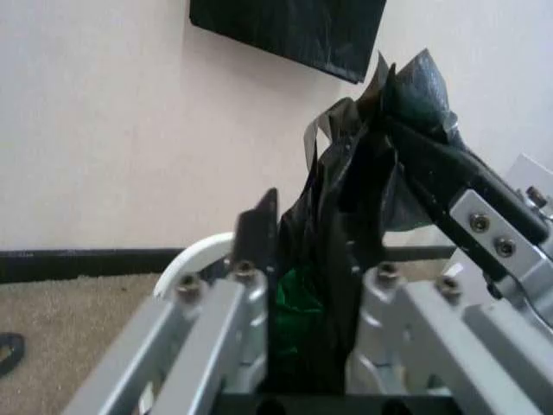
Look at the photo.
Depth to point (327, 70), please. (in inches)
approx. 19.6 in
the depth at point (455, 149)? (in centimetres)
approx. 10.5 cm
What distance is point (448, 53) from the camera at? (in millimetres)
approx. 656 mm
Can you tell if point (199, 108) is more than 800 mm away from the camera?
no
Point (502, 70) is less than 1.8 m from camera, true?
yes
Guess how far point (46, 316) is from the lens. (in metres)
approx. 0.471 m
